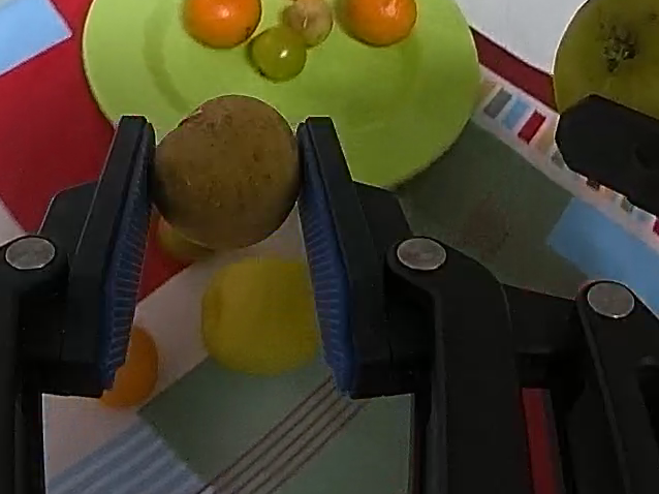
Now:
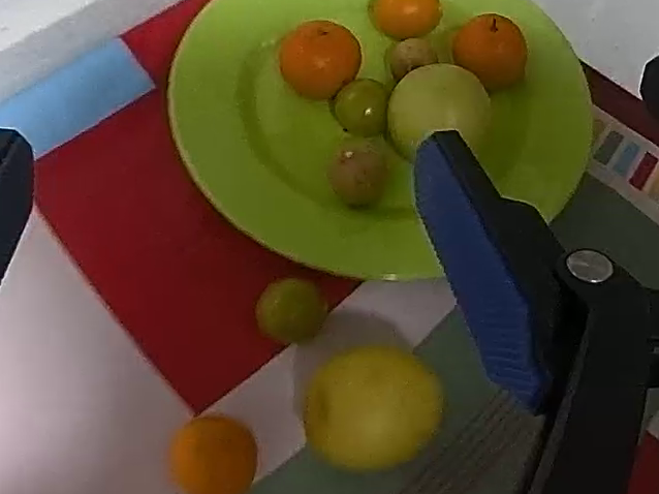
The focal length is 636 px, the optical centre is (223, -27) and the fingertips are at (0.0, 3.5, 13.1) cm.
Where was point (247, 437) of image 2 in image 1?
[148, 345]
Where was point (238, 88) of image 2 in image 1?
[146, 37]
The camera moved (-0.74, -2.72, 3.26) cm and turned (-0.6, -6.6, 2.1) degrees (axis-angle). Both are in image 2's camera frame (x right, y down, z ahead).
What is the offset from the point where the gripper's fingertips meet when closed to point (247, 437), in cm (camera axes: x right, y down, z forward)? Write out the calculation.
In image 1: (148, 345)
Lens distortion: too large to triangulate
Depth: about 18.1 cm
Right of the camera: about 0.8 cm
Down from the camera: about 16.4 cm
Offset = (right, down, depth) - fingertips = (0.8, 16.4, 18.1) - (0.0, 3.5, 13.1) = (0.8, 12.9, 5.0) cm
If I closed now, would that point be between the fingertips? no
